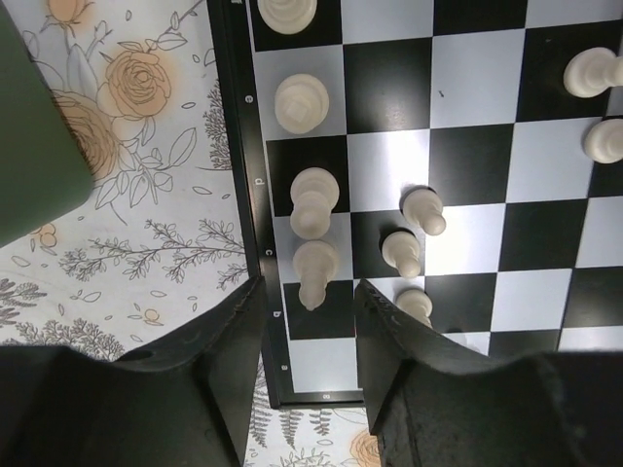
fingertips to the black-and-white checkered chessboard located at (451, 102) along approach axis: 4.7 centimeters
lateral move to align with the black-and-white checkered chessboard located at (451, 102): right: 5.3 centimeters
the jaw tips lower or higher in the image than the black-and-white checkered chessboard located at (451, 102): lower
